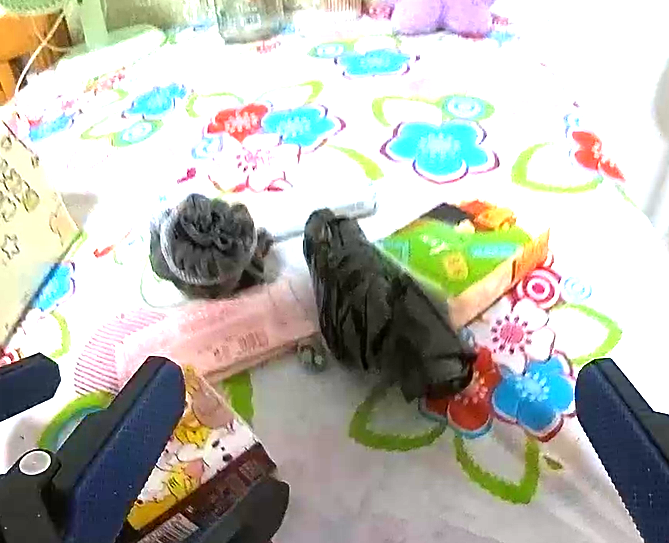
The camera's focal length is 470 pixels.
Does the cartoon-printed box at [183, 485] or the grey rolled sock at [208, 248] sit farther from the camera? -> grey rolled sock
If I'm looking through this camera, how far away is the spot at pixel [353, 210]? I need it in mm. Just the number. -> 256
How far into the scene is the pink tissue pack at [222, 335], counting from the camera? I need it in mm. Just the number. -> 207
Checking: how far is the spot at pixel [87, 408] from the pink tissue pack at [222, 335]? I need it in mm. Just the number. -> 77
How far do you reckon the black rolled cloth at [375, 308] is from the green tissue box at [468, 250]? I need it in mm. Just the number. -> 63
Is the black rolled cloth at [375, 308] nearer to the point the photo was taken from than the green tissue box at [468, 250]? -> yes
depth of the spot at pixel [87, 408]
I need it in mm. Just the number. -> 195
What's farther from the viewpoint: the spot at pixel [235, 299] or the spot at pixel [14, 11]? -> spot at pixel [14, 11]
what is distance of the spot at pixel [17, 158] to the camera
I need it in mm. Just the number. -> 222
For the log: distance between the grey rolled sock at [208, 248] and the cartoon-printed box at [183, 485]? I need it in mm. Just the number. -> 95
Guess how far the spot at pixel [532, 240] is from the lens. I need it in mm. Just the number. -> 206
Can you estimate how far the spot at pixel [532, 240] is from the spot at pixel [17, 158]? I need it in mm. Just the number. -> 280
